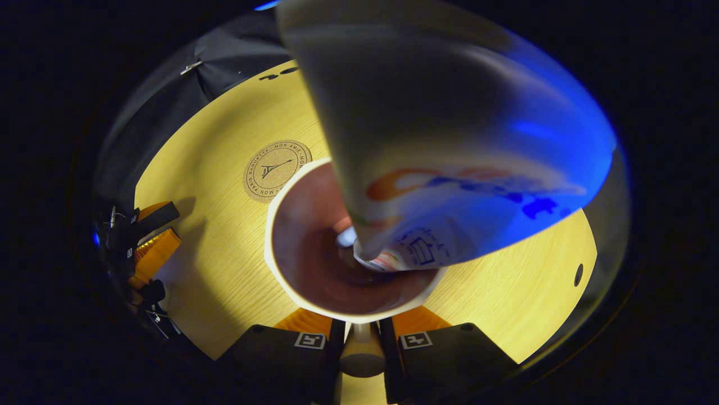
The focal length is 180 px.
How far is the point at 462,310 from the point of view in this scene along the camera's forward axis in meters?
0.126

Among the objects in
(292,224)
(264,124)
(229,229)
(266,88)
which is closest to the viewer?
(292,224)

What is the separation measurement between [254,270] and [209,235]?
0.093 m

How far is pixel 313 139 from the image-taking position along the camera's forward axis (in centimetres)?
20.7

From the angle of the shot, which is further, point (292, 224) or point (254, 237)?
point (254, 237)

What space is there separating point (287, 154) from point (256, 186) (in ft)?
0.188

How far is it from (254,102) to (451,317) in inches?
19.55

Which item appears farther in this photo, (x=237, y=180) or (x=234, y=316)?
(x=237, y=180)

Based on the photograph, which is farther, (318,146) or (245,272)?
(318,146)

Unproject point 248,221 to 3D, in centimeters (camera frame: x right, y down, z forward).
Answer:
(-12.3, 1.7, 17.4)

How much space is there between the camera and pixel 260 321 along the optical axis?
134 millimetres

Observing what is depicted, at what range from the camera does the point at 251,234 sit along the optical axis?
169 mm

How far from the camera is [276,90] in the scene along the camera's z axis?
27.5 cm

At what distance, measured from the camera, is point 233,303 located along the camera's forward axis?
141 millimetres

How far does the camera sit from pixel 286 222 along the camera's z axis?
9.0 cm

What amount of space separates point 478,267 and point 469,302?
0.041m

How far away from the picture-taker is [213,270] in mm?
155

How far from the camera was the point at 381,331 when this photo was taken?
6.9 centimetres

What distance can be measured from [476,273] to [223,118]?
1.706 feet

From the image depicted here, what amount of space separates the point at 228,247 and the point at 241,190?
8.0cm

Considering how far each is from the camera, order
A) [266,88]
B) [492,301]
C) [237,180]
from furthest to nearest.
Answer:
[266,88] > [237,180] > [492,301]

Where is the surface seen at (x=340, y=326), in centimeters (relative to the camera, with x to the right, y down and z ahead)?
(-0.9, 6.5, 7.0)

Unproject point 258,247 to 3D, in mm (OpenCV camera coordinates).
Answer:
(-105, 46, 164)
